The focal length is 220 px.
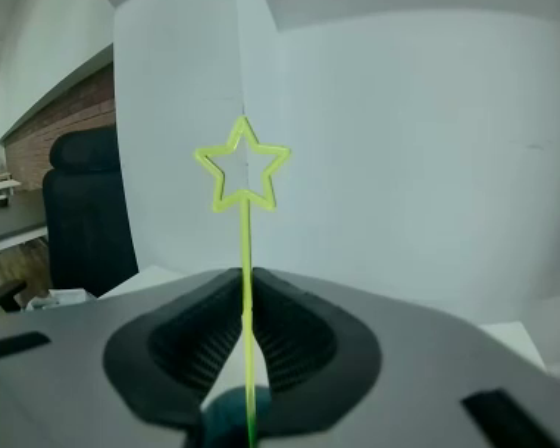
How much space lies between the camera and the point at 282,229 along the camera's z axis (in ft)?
1.79

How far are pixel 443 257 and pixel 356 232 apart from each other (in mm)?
211

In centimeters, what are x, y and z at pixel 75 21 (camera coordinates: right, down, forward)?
(-83.8, -77.8, 42.0)

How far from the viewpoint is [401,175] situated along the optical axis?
43.7 centimetres

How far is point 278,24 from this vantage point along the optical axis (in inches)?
14.75

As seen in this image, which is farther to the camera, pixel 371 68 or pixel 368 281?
pixel 368 281

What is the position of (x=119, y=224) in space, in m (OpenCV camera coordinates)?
(-0.539, 0.026, 0.653)

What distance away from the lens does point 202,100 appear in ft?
1.09

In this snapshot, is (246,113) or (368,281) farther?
(368,281)

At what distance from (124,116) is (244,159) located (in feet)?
1.21

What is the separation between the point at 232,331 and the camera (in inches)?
4.30

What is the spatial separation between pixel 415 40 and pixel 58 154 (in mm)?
1138

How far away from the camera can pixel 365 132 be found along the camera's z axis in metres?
0.43

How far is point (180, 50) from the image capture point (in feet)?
1.01

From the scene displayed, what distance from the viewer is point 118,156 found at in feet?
1.97

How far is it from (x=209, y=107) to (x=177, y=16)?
0.710 ft

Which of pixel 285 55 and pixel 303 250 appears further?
pixel 303 250
